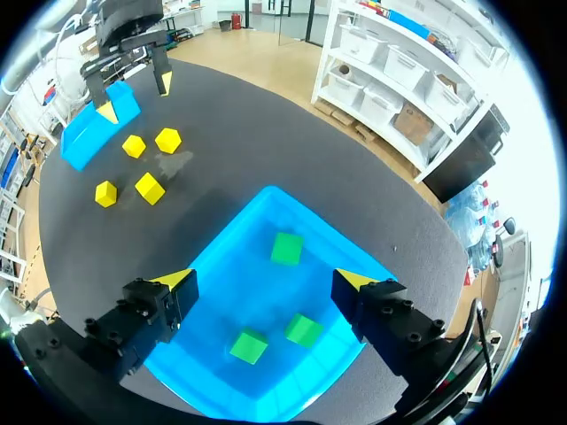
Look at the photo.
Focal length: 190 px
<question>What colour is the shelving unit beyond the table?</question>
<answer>White</answer>
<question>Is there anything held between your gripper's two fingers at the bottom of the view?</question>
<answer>No, the fingers are open and nothing is gripped between them.</answer>
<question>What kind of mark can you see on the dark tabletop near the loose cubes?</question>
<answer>A pale, greyish smudge</answer>
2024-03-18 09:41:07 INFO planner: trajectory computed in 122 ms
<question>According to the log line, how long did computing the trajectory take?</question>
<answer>122 ms</answer>
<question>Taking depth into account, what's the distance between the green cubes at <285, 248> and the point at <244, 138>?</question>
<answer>19.5 cm.</answer>
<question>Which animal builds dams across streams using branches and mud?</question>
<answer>Beavers build dams across streams using branches and mud.</answer>
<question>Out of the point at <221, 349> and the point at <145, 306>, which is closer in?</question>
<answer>The point at <145, 306>.</answer>
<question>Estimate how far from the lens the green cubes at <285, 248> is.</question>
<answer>19.6 cm.</answer>
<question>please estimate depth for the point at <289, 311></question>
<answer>19.3 cm.</answer>
